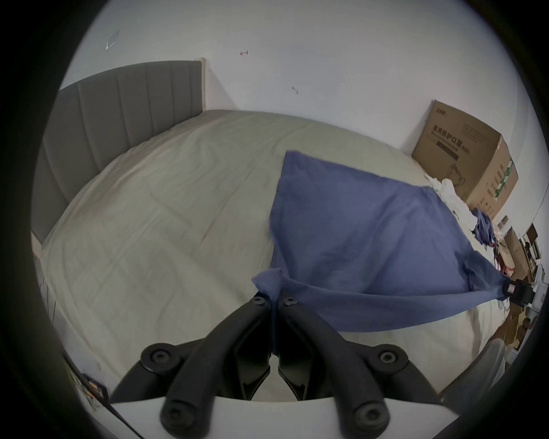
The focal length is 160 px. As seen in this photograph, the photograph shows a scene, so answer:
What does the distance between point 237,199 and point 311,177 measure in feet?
0.53

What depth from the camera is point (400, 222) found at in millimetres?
253

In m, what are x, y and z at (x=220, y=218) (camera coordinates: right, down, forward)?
(-0.086, -0.003, 0.245)

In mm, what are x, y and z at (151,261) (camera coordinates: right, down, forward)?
(-170, 57, 177)

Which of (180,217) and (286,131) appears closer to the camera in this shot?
(180,217)

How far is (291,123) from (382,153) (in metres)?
0.47

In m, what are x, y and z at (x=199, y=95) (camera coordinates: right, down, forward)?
(-0.465, -0.766, 0.730)

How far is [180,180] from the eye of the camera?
0.987 ft

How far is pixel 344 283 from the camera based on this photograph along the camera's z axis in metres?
0.17

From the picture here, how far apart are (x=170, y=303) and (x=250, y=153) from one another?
38.2 centimetres

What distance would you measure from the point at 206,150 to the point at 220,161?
0.288ft

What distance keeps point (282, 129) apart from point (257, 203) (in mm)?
474

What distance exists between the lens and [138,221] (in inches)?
8.54

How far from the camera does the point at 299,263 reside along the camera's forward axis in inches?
7.70

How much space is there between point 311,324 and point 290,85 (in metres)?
1.08

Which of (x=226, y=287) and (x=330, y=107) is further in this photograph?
(x=330, y=107)

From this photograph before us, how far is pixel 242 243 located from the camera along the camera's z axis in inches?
8.61

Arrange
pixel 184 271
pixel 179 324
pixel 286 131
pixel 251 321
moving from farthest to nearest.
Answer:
pixel 286 131 > pixel 184 271 > pixel 179 324 > pixel 251 321

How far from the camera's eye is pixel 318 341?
0.05m

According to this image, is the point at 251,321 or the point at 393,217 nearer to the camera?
the point at 251,321

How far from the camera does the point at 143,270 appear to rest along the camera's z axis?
0.17m

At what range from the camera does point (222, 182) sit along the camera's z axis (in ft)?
1.00

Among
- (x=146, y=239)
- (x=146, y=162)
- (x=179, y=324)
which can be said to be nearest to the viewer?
(x=179, y=324)
